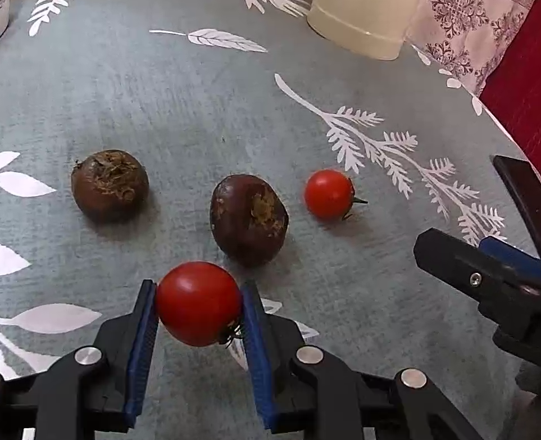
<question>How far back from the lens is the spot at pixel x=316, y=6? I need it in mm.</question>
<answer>360 mm</answer>
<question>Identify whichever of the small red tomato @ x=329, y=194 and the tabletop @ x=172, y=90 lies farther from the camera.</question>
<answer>the tabletop</answer>
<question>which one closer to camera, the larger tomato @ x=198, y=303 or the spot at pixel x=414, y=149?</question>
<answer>the larger tomato @ x=198, y=303</answer>
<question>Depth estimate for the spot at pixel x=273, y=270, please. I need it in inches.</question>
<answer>6.8 in</answer>
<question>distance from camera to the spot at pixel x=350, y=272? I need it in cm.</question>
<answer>18.2 cm</answer>
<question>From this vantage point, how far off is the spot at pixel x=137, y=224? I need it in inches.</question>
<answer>6.6 in</answer>
